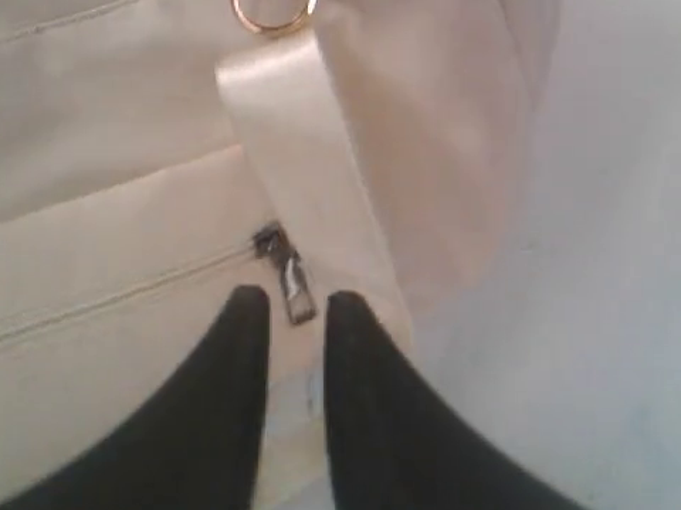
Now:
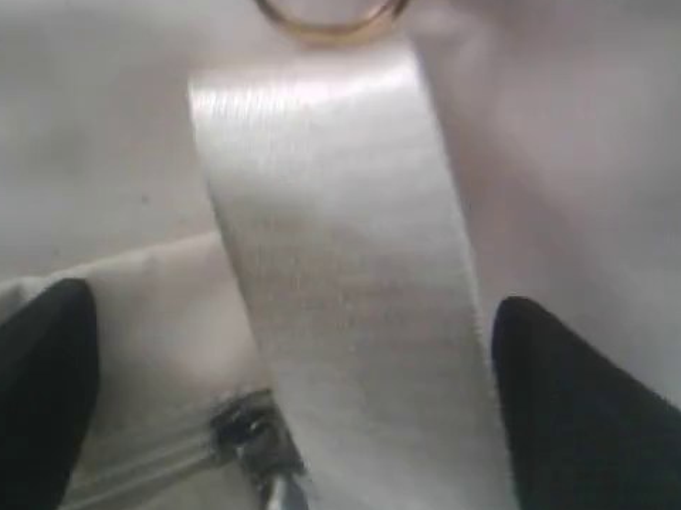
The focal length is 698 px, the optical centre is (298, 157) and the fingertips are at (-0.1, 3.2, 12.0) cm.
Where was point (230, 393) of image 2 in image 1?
[259, 224]
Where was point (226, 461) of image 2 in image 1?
[262, 255]
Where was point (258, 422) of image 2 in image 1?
[274, 238]
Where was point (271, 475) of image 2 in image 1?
[285, 261]
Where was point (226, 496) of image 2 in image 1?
[264, 273]
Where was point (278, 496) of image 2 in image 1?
[289, 269]
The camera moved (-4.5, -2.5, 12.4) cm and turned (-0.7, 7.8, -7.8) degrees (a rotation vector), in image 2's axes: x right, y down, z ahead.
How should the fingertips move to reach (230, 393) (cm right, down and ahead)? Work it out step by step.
Match in image 1: (259, 224)
Lens distortion: small
Without the rotation = (259, 224) rotated by (0.7, -7.8, 7.8) degrees = (154, 204)
Shift in y = 204 − 393 = -189 px
Pixels from centre = 204 − 157 = 47 px
Depth = (focal length × move down − pixels from centre × move ahead) / shift = (698 × (-2.5) − 47 × 12.4) / (-189) = (-1745 − 582.8) / (-189) = -2327.8 / (-189) = 12.3 cm
Right of the camera = (x − centre x) × depth / focal length = (230 − 298) × 12.3 / 698 = -1.2 cm
Down from the camera = (y − centre y) × depth / focal length = (393 − 157) × 12.3 / 698 = 4.2 cm
Offset = (right, down, depth) − fingertips = (-1.2, 4.2, 12.3) − (-0.1, 3.2, 12.0) = (-1.1, 1.0, 0.3) cm
Is that point where the fingertips would close? maybe
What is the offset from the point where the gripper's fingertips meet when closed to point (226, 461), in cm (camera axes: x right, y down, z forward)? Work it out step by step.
Match in image 1: (262, 255)
Lens distortion: small
Without the rotation = (262, 255) rotated by (0.7, -7.8, 7.8) degrees = (153, 236)
Shift in y = 236 − 461 = -225 px
Pixels from centre = 236 − 157 = 79 px
Depth = (focal length × move down − pixels from centre × move ahead) / shift = (698 × (-2.5) − 79 × 12.4) / (-225) = (-1745 − 979.6) / (-225) = -2724.6 / (-225) = 12.1 cm
Right of the camera = (x − centre x) × depth / focal length = (226 − 298) × 12.1 / 698 = -1.2 cm
Down from the camera = (y − centre y) × depth / focal length = (461 − 157) × 12.1 / 698 = 5.3 cm
Offset = (right, down, depth) − fingertips = (-1.2, 5.3, 12.1) − (-0.1, 3.2, 12.0) = (-1.1, 2.1, 0.1) cm
Is that point where the fingertips would close? no
